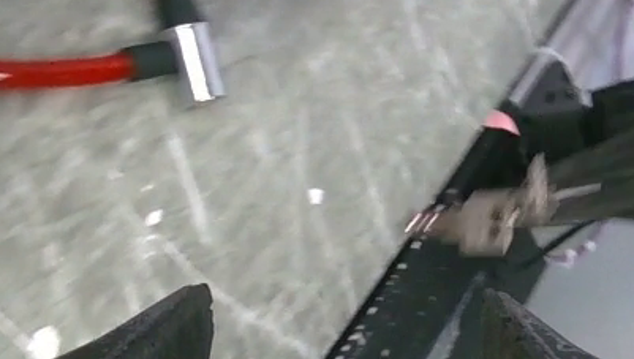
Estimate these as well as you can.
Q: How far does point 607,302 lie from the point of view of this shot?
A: Depth: 63 centimetres.
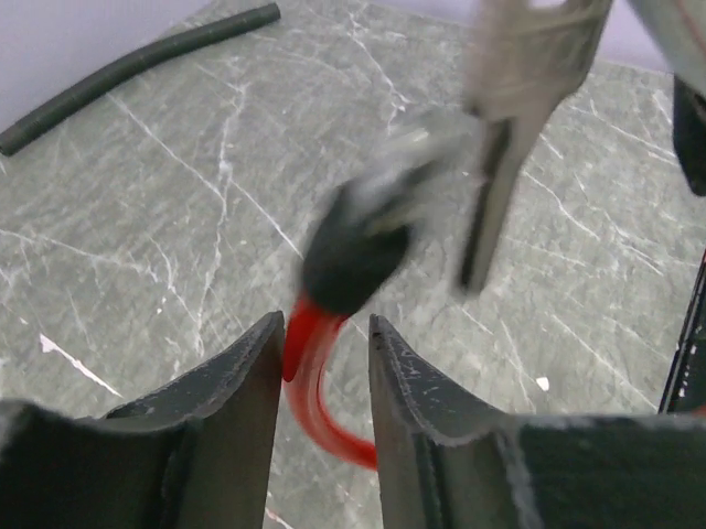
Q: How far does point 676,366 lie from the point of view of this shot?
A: Depth: 34 centimetres.
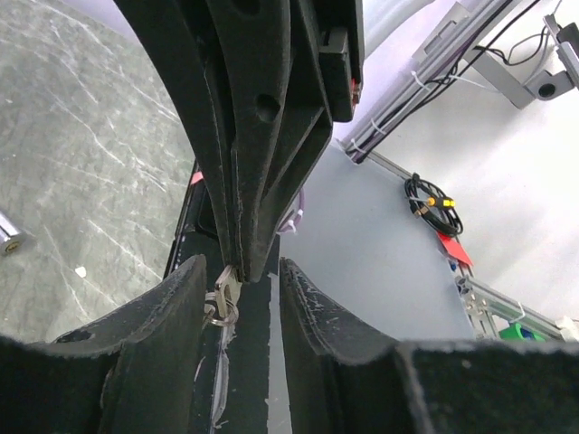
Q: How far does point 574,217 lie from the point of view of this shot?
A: Depth: 110 centimetres.
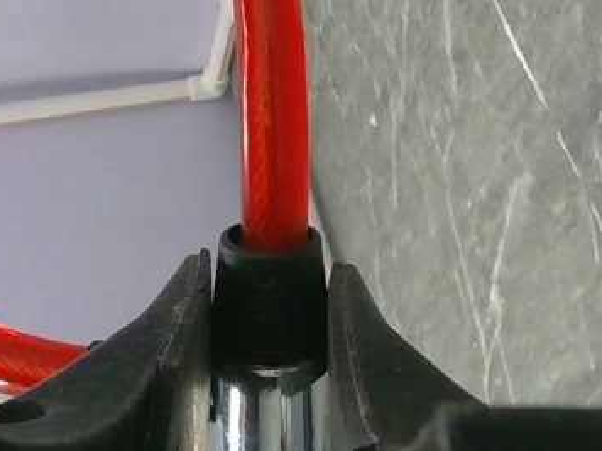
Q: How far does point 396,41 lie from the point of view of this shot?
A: Depth: 51 centimetres.
